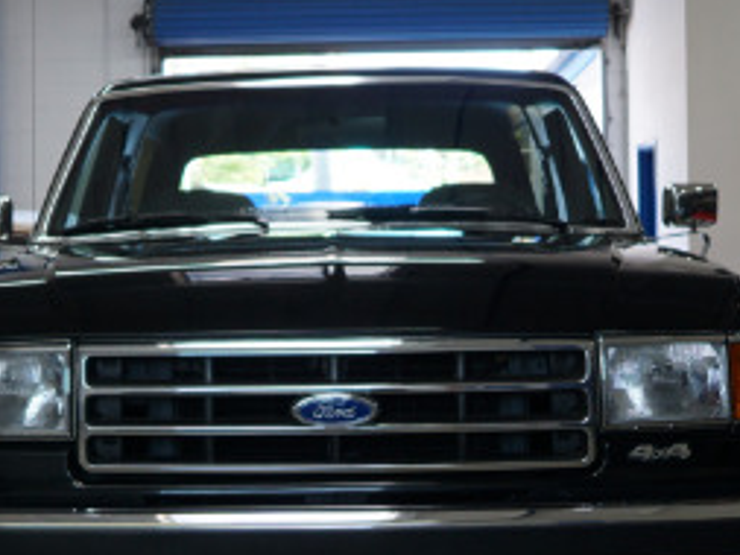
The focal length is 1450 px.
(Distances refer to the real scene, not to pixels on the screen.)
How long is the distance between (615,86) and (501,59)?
1707 millimetres

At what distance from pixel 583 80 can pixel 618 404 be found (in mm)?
14331

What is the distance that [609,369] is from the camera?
2541 millimetres

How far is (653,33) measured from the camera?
41.8 ft

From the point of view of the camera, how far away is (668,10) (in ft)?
39.7

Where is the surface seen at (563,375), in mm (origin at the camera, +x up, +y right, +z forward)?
(-170, 333, 2528)

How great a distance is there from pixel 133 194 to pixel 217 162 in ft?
0.79

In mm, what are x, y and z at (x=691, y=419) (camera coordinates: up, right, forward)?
(-248, 560, 2557)

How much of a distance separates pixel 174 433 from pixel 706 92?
9.55 m

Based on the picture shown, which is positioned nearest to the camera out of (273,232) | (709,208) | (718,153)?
(273,232)

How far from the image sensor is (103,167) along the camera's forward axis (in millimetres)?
3731

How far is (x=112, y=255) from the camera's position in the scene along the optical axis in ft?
9.66

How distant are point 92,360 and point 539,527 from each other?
822mm

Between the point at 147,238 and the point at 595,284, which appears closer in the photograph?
the point at 595,284

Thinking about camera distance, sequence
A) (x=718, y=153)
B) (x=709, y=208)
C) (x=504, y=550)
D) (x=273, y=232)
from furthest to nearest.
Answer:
(x=718, y=153) → (x=709, y=208) → (x=273, y=232) → (x=504, y=550)

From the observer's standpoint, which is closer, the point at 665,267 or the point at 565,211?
the point at 665,267

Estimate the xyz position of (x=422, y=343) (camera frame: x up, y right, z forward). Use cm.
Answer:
(-11, 9, 249)

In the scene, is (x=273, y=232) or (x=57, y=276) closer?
(x=57, y=276)

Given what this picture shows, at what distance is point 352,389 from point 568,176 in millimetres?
1379

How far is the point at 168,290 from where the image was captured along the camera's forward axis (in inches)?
100

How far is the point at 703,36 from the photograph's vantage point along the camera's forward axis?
1144 centimetres

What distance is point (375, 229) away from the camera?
320 cm

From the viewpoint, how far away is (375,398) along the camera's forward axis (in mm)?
2489
